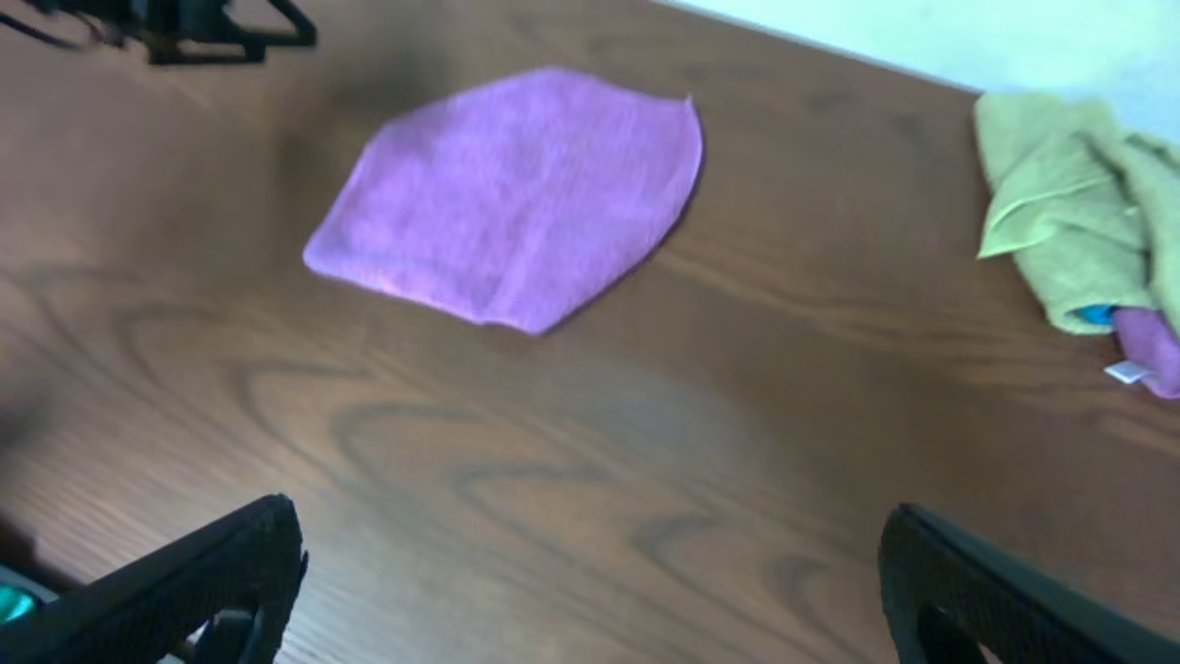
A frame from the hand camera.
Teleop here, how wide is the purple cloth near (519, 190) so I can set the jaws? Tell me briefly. Close to 29 cm.
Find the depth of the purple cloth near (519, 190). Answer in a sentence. It's about 54 cm away.
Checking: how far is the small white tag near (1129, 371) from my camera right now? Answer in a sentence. The small white tag near (1129, 371) sits about 46 cm away.
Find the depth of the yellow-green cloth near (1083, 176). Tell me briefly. Maybe 48 cm.
